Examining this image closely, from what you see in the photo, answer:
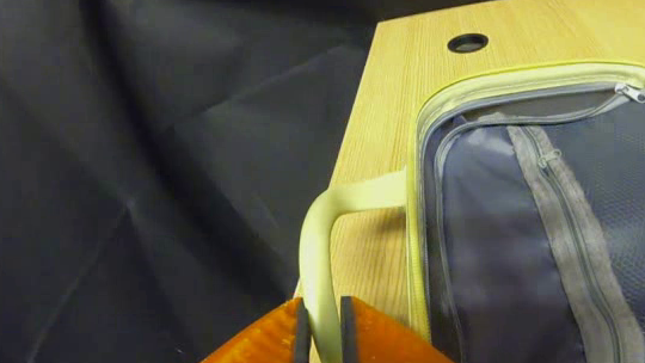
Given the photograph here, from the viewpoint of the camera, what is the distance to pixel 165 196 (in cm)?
65.0

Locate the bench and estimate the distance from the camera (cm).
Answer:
(399, 49), 54.5 cm

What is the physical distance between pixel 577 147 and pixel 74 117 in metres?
0.63

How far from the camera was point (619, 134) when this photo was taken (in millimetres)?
231

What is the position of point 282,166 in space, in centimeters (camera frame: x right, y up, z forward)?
(-8.3, 3.4, 78.6)

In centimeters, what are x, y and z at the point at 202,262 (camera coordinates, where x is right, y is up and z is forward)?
(-23.7, -18.6, 72.2)

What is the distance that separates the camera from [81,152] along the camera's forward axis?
0.50 metres

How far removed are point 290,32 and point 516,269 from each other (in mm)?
574

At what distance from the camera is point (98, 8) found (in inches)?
20.24

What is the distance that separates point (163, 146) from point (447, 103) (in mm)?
547

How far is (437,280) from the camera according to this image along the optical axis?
0.22 m

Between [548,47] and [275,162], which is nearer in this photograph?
[548,47]

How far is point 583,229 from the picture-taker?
0.20 meters

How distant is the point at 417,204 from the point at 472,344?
0.10 m

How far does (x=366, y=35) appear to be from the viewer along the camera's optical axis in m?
0.62

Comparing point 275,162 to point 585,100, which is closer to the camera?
point 585,100

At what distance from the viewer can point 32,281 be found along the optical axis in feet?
1.33

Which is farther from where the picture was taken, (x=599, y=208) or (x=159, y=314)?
(x=159, y=314)
